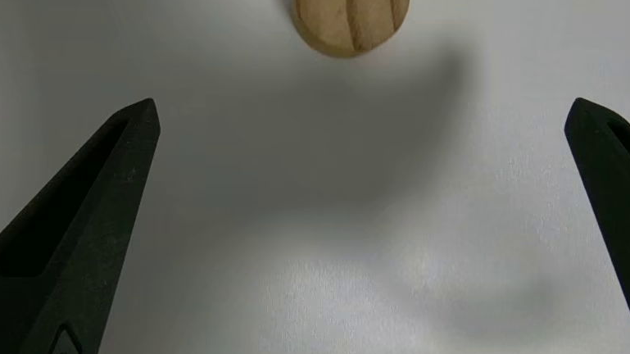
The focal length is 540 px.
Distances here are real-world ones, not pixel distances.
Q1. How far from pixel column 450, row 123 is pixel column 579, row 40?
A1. 5.5 centimeters

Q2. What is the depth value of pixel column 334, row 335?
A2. 18.1 centimeters

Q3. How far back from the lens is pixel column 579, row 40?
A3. 18.2 centimeters

